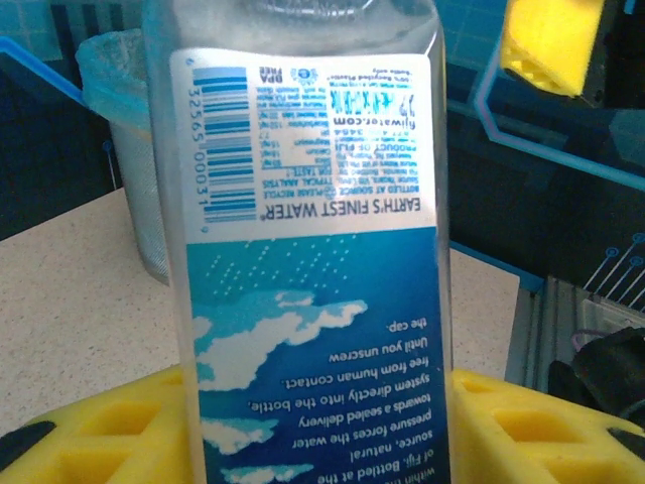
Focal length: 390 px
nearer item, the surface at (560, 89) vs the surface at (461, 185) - The surface at (560, 89)
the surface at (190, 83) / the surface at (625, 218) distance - 0.737 m
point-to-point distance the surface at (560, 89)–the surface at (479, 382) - 0.173 m
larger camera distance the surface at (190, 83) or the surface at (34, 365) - The surface at (34, 365)
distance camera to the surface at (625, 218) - 0.605 m
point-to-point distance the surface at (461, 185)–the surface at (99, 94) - 0.574 m
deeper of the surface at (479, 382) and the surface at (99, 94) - The surface at (99, 94)
